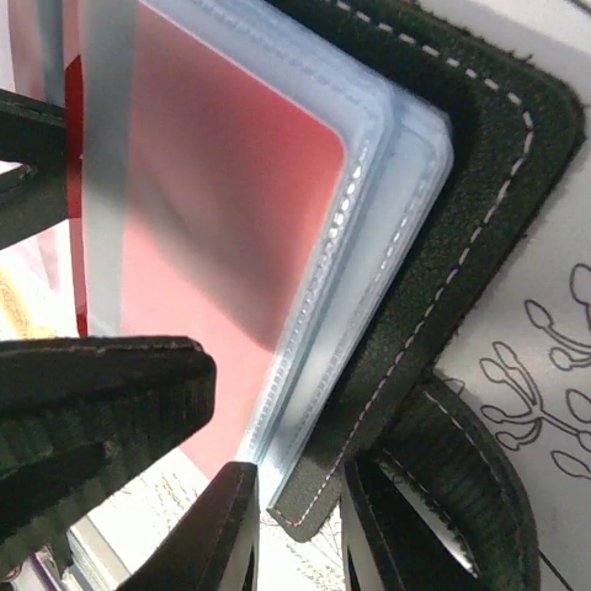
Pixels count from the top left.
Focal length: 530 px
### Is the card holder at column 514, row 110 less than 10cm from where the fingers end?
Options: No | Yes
Yes

